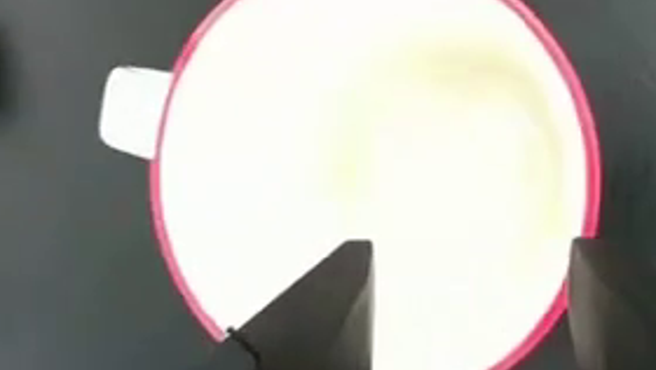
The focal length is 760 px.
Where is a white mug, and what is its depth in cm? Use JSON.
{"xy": [376, 174], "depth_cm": 14.6}
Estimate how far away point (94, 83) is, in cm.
27.7
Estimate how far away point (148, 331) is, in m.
0.271
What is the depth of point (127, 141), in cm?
16.4
